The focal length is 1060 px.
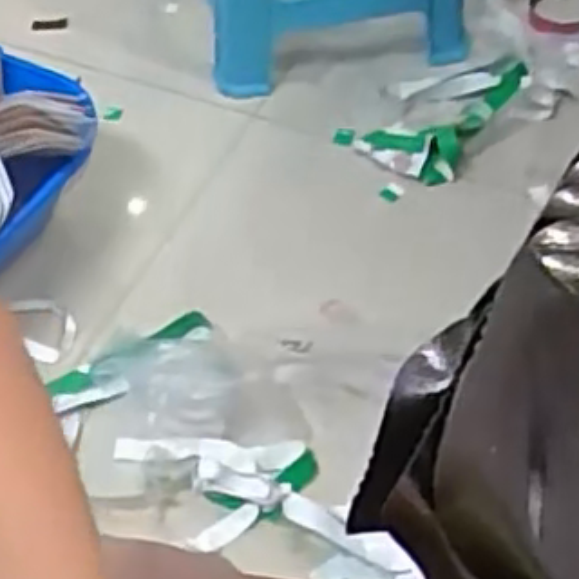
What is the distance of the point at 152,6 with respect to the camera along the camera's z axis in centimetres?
165.6

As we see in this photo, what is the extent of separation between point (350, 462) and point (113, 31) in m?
0.850

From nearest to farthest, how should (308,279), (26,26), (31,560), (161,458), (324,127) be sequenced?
(31,560), (161,458), (308,279), (324,127), (26,26)

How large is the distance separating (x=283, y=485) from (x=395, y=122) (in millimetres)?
557

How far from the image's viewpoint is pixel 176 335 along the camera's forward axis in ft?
3.934

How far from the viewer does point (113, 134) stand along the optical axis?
58.21 inches

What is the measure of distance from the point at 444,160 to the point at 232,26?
1.197ft

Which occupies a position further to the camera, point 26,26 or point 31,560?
point 26,26

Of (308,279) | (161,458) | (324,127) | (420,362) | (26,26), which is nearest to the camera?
(420,362)

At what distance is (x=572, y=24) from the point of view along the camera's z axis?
5.070ft

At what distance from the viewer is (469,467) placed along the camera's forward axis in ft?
0.819

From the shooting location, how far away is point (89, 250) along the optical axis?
140.6 cm

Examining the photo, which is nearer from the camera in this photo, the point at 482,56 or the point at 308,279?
the point at 308,279

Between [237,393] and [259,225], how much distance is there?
290 mm

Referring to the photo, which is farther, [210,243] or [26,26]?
[26,26]

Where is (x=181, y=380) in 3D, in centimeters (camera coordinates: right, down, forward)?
(-11.8, 9.9, 116.0)

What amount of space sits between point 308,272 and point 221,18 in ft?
1.449

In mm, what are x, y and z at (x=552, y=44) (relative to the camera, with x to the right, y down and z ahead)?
(360, -337, 1474)

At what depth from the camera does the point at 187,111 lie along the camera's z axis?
150.3 cm

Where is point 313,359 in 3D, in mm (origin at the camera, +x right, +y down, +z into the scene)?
(27, 79, 1228)

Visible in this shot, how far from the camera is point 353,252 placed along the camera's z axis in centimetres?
132.5

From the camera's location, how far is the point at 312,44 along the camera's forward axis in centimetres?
151.7

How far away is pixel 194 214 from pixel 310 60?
0.314 metres
